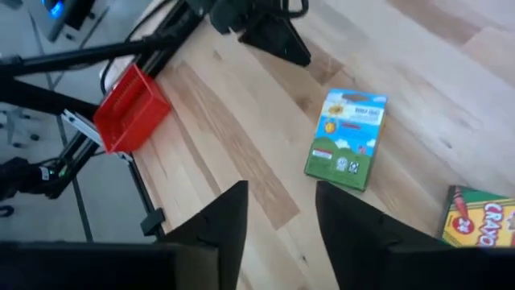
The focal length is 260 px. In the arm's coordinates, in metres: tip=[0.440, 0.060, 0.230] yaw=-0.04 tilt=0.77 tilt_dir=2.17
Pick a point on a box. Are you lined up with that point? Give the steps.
Box: pixel (349, 126)
Where the gripper would land, going straight down: (368, 202)
Error right in the image: about -0.009 m
Error up in the image: about 0.088 m
Image right, in the arm's axes = (cos(yaw), sin(yaw)) = (cos(-0.04), sin(-0.04)) = (0.999, -0.040)
Image up, in the arm's axes = (-sin(yaw), cos(yaw)) = (0.040, 0.999)
Move = error right * image right + error up * image up = -0.009 * (0.999, -0.040) + 0.088 * (0.040, 0.999) = (-0.005, 0.088) m
Target = tip + move = (0.440, 0.060) + (-0.005, 0.088) = (0.435, 0.148) m
Length of the move = sqrt((-0.005)^2 + 0.088^2) = 0.088 m
Lined up (within 0.02 m)? 0.088 >= 0.02, so no
